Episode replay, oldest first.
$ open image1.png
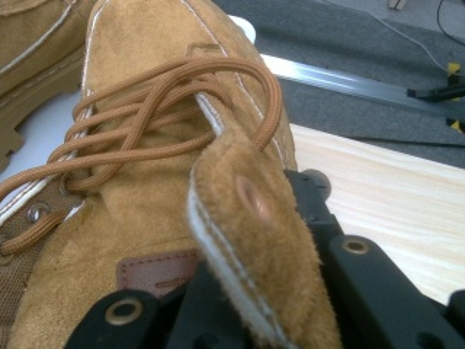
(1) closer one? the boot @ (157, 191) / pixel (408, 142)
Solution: the boot @ (157, 191)
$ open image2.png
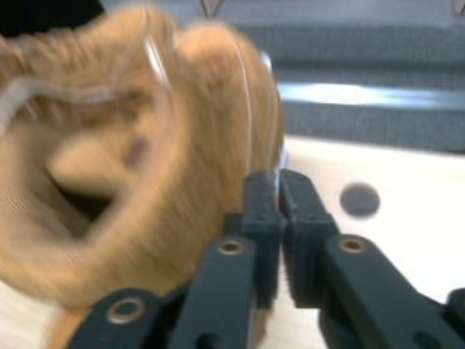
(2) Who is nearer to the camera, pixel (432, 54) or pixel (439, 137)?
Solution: pixel (439, 137)
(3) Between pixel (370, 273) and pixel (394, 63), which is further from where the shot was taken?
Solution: pixel (394, 63)
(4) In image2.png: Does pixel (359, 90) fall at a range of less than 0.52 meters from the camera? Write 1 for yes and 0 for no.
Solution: 0
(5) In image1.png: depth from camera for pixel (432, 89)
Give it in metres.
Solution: 1.2 meters
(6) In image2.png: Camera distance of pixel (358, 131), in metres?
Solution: 1.2 meters
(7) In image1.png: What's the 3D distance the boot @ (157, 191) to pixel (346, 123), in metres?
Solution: 1.2 meters
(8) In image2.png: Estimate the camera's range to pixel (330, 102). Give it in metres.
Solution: 1.3 meters
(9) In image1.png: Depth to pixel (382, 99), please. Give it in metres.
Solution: 1.3 meters
